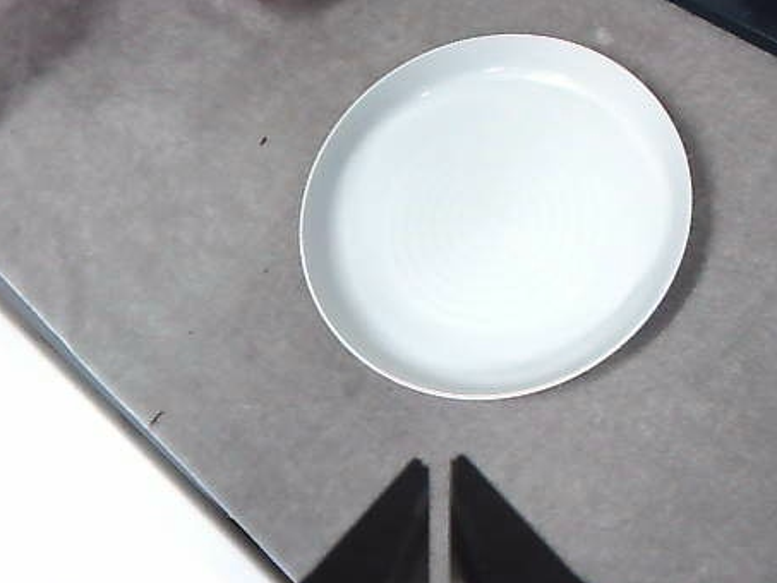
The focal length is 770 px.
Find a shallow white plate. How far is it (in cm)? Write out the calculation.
Location: (496, 206)
Endpoints: (301, 217), (688, 217)
Size in pixels = 688 - 301 = 387 px
Actual size ≈ 18.4 cm
Distance = focal length · actual size / size in pixels = 770 · 18.4 / 387 = 36.6 cm
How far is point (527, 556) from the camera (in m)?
0.089
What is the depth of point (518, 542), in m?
0.093
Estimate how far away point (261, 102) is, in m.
0.435
